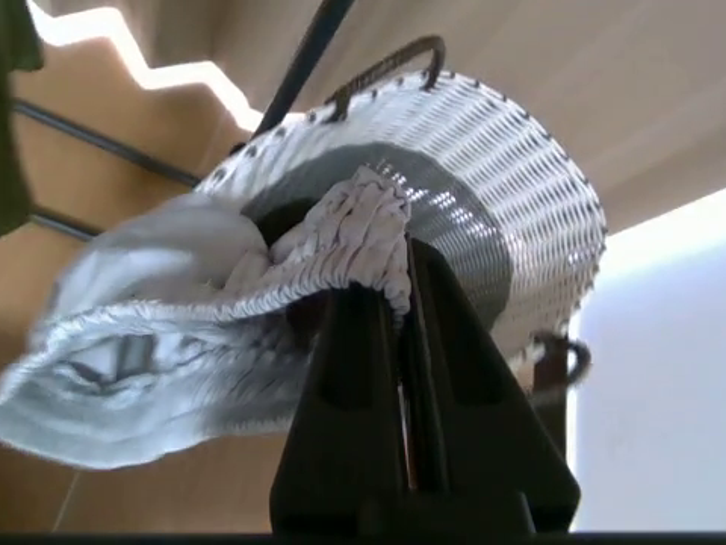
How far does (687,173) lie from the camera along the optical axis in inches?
33.79

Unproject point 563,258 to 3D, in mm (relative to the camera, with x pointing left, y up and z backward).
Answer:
(-263, 19, -652)

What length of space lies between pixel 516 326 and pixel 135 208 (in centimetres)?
58.2

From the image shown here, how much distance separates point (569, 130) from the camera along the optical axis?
86.1 cm

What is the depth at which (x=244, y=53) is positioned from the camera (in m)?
0.82

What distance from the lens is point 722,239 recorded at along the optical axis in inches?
32.77

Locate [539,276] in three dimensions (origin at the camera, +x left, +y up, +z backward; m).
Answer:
(-0.236, -0.005, -0.666)

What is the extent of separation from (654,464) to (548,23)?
2.347 ft

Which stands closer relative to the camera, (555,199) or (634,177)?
(555,199)

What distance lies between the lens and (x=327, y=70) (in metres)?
0.85

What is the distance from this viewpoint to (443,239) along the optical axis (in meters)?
0.80

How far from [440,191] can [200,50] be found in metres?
0.47

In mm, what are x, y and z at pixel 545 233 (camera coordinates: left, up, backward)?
(-250, 53, -682)

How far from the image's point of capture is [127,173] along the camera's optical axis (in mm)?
762

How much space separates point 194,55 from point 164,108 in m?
0.11

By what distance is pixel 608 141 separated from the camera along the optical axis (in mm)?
858

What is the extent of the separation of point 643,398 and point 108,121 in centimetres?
100.6

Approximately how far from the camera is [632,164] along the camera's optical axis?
2.889 ft

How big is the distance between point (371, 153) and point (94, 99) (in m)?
0.45

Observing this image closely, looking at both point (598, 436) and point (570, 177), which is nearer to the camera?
point (570, 177)
